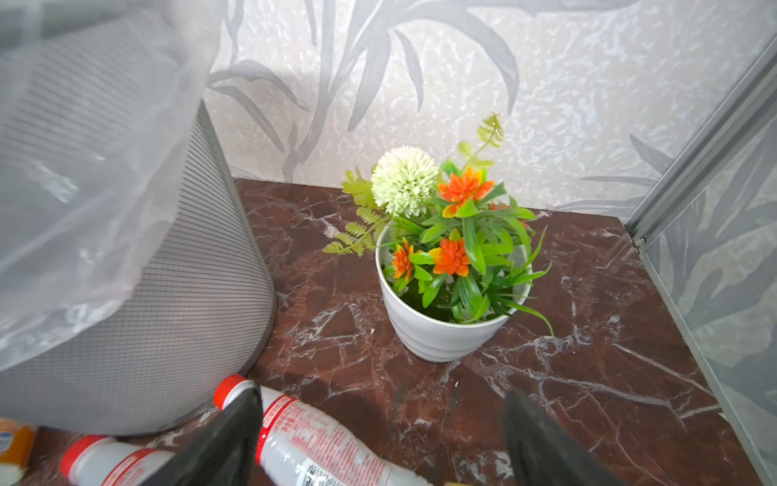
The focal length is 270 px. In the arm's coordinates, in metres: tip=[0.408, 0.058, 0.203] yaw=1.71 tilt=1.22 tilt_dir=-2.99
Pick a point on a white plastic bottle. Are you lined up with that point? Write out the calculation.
White plastic bottle: at (308, 451)
Where the gripper would land if lowered straight down: (382, 464)
Offset right in the picture ≈ -0.055 m
Offset up in the picture ≈ 0.007 m
Picture right, in the arm's axes = (cos(yaw), sin(yaw)) = (cos(1.71), sin(1.71)) = (-0.139, 0.990)
Picture up, in the arm's axes = (-sin(yaw), cos(yaw)) = (-0.990, -0.139)
Move = offset right × picture right + offset up × picture up = -0.055 × (-0.139, 0.990) + 0.007 × (-0.990, -0.139) = (0.001, -0.055) m
Target = tip + move = (0.408, 0.058) + (0.001, -0.055) = (0.409, 0.003) m
Length of the move = √(0.001² + (-0.055)²) = 0.055 m
Lined up (within 0.02 m)? 0.055 ≥ 0.02, so no
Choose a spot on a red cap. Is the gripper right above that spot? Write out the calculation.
Red cap: at (236, 378)
Where the gripper would land if lowered straight down: (382, 464)
Offset right in the picture ≈ -0.140 m
Offset up in the picture ≈ 0.066 m
Picture right, in the arm's axes = (cos(yaw), sin(yaw)) = (cos(1.71), sin(1.71)) = (-0.139, 0.990)
Picture up, in the arm's axes = (-sin(yaw), cos(yaw)) = (-0.990, -0.139)
Move = offset right × picture right + offset up × picture up = -0.140 × (-0.139, 0.990) + 0.066 × (-0.990, -0.139) = (-0.046, -0.148) m
Target = tip + move = (0.408, 0.058) + (-0.046, -0.148) = (0.362, -0.090) m
Length of the move = √((-0.046)² + (-0.148)²) = 0.155 m
Lined up (within 0.02 m)? 0.155 ≥ 0.02, so no
